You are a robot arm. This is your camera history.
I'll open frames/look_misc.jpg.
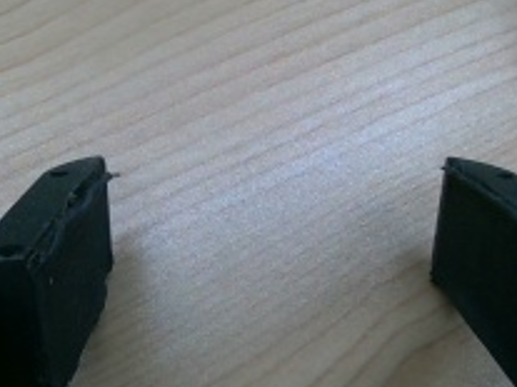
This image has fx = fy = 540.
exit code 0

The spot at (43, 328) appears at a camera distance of 6.5 centimeters.
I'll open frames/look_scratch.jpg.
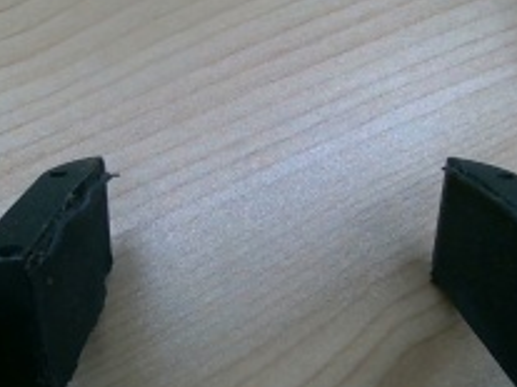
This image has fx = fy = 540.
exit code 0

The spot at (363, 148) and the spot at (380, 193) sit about 1.1 centimeters from each other.
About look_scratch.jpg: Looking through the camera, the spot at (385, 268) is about 11.0 centimeters away.
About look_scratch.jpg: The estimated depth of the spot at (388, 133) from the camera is 12.5 centimeters.
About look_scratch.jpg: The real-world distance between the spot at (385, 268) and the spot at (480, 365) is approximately 2.4 centimeters.
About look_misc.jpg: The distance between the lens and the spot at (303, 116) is 12.6 centimeters.
